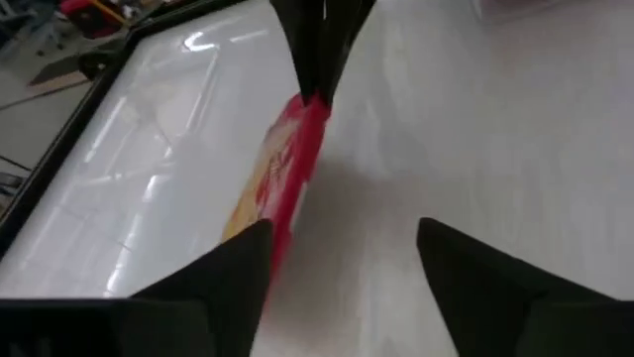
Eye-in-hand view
**Question:** Length of the straight line joining pixel <331, 136> and pixel <232, 198>? Answer in millimetres. No need to be exact. Spell it out.
**Answer:** one hundred two millimetres

**Question:** In terms of distance from the camera, does pixel <331, 136> exceed pixel <199, 15>? Return a boolean.
**Answer:** false

**Question:** Seen from the camera, which is farther off, pixel <229, 261> or pixel <365, 68>?
**Answer:** pixel <365, 68>

**Question:** Is it the case that pixel <47, 108> lies farther from the camera than pixel <232, 198>? Return a boolean.
**Answer:** true

**Question:** What depth does the camera see pixel <132, 250> at? Answer in millimetres. No need to be exact. Spell it out.
**Answer:** two hundred eighty-five millimetres

**Question:** What is the Euclidean distance between pixel <199, 15> and pixel <229, 261>? Answer in millimetres. No need to be exact. Spell it out.
**Answer:** five hundred eighty-two millimetres

**Question:** Any idea how far pixel <365, 68> is from pixel <47, 108>? Answer in millimetres. No need to be exact. Spell it out.
**Answer:** three thousand seven hundred ninety-nine millimetres

